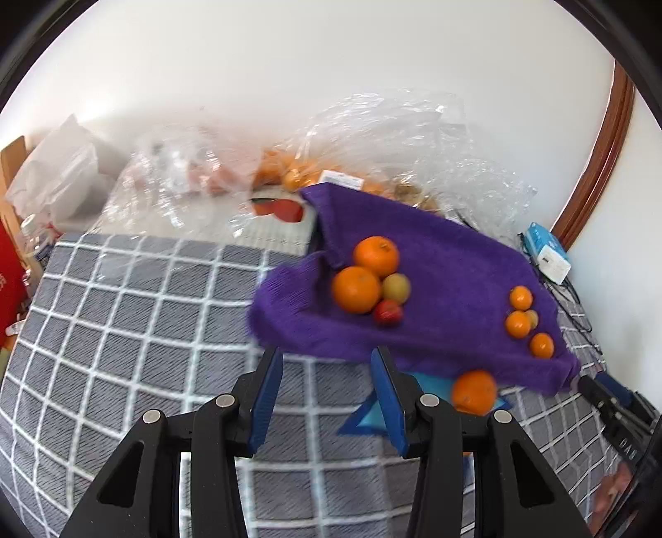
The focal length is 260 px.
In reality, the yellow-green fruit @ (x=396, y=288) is 2.7 centimetres wide.
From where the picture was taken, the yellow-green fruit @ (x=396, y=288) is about 21.0 centimetres away.
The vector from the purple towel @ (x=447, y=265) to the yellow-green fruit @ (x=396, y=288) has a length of 12.4 centimetres.
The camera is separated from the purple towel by 29.1 centimetres.
